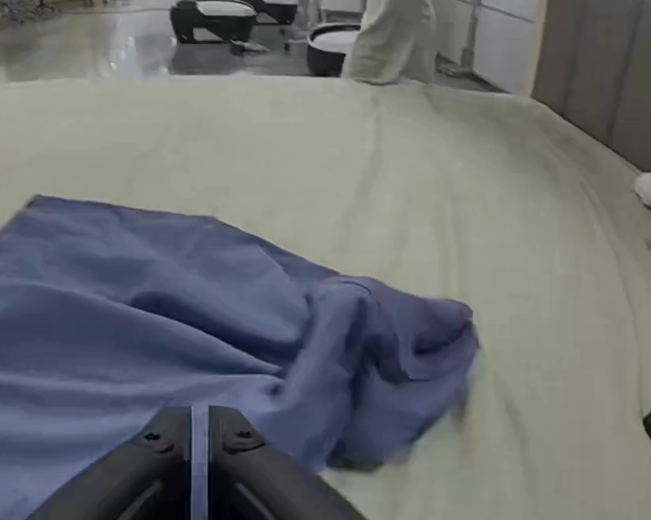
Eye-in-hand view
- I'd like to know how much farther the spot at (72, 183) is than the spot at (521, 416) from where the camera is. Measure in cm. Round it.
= 16
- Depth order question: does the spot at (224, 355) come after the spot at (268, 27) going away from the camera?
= No
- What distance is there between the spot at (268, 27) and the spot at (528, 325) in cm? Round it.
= 451
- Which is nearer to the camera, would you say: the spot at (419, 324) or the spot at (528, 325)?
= spot at (419, 324)
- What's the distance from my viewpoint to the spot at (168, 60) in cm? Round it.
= 294
